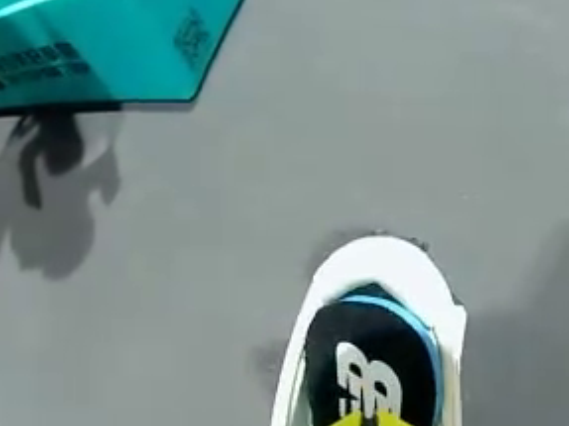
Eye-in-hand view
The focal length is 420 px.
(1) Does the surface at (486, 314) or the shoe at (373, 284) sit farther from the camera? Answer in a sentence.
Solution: In terms of distance to the camera, between the surface at (486, 314) and the shoe at (373, 284) the larger belongs to the surface at (486, 314).
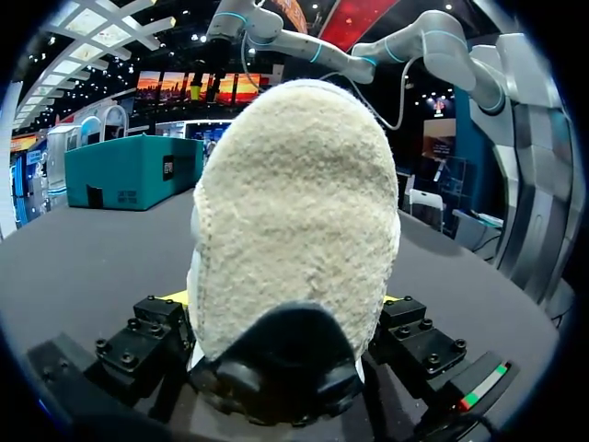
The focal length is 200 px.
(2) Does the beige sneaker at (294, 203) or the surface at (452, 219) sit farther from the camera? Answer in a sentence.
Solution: In terms of distance to the camera, between the beige sneaker at (294, 203) and the surface at (452, 219) the larger belongs to the surface at (452, 219).
